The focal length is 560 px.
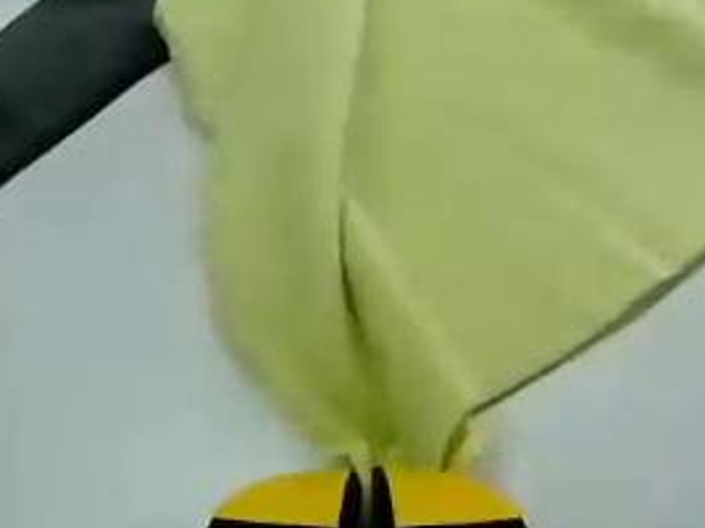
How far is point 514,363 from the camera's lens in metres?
0.140

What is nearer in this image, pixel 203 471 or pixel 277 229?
pixel 203 471

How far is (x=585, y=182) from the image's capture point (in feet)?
0.545

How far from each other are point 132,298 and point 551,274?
0.411 ft

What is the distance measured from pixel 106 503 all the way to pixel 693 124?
0.229m

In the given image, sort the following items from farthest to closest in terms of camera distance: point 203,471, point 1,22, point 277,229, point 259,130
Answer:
point 1,22 → point 259,130 → point 277,229 → point 203,471

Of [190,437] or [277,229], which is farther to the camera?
[277,229]

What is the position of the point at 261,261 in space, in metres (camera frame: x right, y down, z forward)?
(-0.026, -0.001, 0.161)

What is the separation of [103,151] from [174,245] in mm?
62

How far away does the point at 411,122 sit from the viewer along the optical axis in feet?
0.609

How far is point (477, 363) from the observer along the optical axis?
5.53 inches

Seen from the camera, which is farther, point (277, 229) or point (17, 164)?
point (17, 164)

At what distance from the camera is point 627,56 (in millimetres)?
193

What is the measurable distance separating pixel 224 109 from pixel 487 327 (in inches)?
4.87

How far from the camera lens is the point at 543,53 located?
0.199m

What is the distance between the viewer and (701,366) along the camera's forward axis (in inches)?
5.27

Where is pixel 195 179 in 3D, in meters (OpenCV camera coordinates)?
(-0.054, -0.029, 0.187)

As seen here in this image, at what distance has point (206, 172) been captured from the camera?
18.7 cm

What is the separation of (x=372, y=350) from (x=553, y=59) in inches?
5.41

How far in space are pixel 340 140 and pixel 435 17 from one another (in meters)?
0.086

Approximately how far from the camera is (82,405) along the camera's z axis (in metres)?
0.147

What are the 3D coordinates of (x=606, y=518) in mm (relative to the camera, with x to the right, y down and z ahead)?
(62, 64, 118)

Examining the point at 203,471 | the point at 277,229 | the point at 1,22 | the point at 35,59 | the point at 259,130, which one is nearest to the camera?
the point at 203,471
